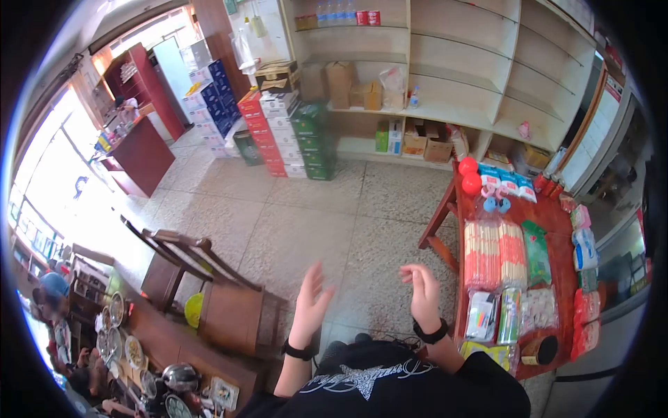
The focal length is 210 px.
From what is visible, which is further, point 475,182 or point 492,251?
point 475,182

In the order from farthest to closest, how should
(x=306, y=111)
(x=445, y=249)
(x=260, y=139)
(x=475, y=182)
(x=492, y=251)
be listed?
1. (x=260, y=139)
2. (x=306, y=111)
3. (x=445, y=249)
4. (x=475, y=182)
5. (x=492, y=251)

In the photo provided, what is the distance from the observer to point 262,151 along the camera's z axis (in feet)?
5.898

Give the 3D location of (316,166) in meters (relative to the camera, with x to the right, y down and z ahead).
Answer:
(-0.151, -0.365, 1.812)

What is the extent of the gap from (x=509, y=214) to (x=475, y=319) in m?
0.492

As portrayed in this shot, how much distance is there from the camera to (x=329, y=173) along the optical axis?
1.909 meters

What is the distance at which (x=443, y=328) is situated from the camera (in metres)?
0.320

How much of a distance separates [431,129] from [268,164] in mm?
1559

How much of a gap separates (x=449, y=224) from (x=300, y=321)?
4.962ft

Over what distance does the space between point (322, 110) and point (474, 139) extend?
134.5cm

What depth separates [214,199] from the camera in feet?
6.632

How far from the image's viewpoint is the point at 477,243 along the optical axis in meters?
0.583

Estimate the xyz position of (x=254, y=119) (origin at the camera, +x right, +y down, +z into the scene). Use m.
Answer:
(-0.627, -0.708, 1.492)

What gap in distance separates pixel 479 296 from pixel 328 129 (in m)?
1.552

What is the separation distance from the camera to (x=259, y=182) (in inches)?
80.76

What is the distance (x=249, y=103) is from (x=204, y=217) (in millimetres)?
1235

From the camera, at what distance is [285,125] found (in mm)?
1497

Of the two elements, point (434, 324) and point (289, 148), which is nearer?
point (434, 324)

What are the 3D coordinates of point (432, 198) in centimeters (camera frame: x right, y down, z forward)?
(83.8, -9.5, 167.7)

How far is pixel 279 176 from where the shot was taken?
2.021 m

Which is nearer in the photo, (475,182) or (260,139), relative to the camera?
(475,182)

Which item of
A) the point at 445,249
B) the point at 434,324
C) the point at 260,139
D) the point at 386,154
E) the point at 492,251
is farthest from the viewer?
the point at 386,154

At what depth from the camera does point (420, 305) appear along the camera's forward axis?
1.060ft
